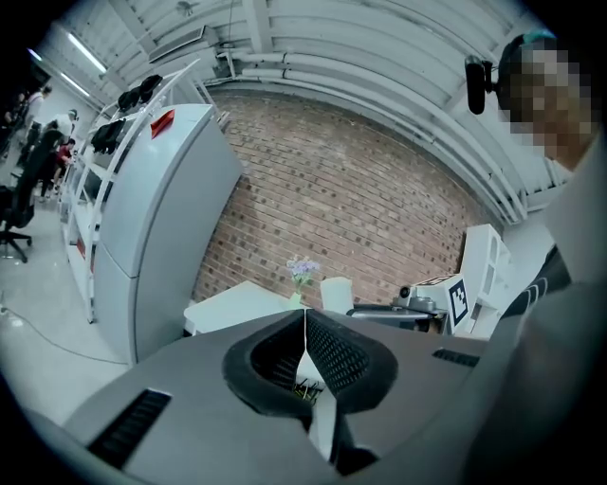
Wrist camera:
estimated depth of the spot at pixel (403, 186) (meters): 1.090
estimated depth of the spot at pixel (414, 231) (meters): 1.060
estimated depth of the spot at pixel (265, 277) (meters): 1.026
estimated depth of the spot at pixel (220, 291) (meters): 1.010
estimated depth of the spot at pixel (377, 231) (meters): 1.058
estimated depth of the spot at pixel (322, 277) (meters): 1.031
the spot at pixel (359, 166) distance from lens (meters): 1.096
